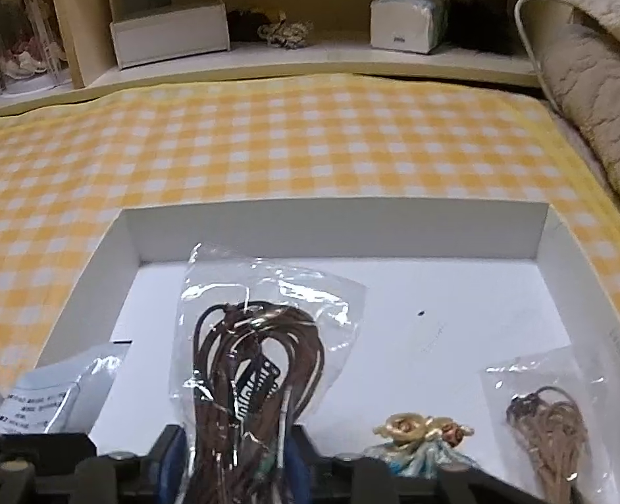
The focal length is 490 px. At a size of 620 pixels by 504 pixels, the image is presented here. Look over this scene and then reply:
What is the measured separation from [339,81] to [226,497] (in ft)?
1.841

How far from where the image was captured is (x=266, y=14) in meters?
0.742

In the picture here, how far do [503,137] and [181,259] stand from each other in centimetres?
36.6

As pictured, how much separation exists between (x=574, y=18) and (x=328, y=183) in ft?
1.485

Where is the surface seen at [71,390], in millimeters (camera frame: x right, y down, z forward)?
(-91, 52, 167)

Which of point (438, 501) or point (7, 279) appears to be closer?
point (438, 501)

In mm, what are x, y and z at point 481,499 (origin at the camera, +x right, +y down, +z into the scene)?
(33, 44, 79)

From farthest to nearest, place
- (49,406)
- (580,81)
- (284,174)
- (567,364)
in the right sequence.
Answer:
(580,81) > (284,174) > (567,364) > (49,406)

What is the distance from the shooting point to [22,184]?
0.465 metres

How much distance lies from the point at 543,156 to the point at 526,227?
0.614ft

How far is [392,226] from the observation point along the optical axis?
13.37 inches

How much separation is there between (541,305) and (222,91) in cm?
45.8

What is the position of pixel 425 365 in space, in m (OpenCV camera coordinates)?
(0.069, 0.064, 0.277)

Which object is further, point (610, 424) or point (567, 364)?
point (567, 364)

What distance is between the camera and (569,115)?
0.521 m

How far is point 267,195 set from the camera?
1.384 feet

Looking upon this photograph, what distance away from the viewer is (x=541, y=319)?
11.91 inches

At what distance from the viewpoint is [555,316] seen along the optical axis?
0.304 meters

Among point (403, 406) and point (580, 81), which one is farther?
point (580, 81)

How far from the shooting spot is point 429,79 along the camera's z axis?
2.066ft

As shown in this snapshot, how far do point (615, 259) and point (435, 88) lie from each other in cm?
32.5

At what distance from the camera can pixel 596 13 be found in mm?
454

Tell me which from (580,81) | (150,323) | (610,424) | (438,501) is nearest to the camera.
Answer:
(438,501)
